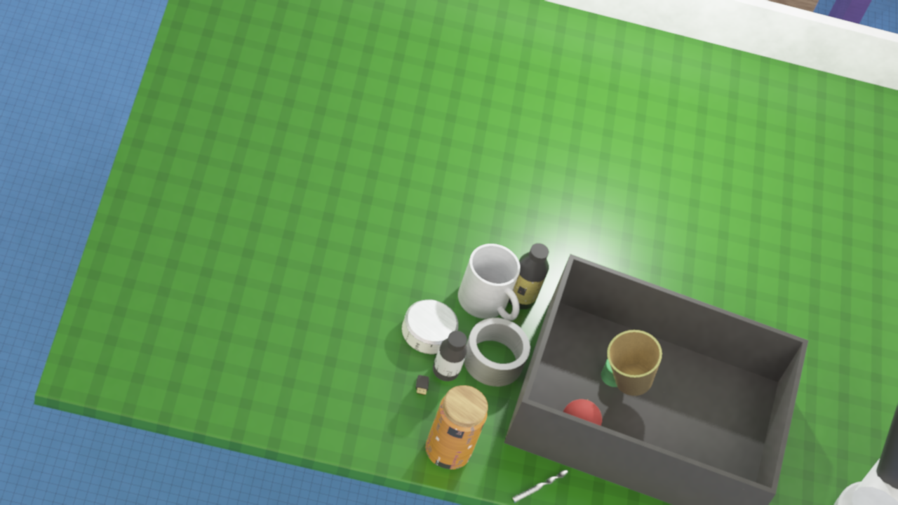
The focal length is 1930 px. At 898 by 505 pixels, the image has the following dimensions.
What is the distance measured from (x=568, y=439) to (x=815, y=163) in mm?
843

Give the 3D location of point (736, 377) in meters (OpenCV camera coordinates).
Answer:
(0.464, 0.202, 3.119)

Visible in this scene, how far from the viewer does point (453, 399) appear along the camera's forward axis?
2.824 m

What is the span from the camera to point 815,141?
11.403 feet

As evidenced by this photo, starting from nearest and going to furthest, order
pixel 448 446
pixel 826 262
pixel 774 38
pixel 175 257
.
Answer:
1. pixel 448 446
2. pixel 175 257
3. pixel 826 262
4. pixel 774 38

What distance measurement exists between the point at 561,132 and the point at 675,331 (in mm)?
454

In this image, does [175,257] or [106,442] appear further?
[106,442]

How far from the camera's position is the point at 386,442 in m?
2.916

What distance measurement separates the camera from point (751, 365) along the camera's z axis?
10.230 ft

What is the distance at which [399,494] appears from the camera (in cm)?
372.7

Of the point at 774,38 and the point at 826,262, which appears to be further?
the point at 774,38

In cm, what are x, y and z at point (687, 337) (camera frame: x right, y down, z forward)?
(38.5, 13.7, 311.2)

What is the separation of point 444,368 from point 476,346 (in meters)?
0.062

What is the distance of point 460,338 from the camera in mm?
2950

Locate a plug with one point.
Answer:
(422, 384)

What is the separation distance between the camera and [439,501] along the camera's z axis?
3.736m

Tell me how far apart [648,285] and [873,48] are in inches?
31.10

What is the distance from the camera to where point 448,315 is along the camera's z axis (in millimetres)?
3037
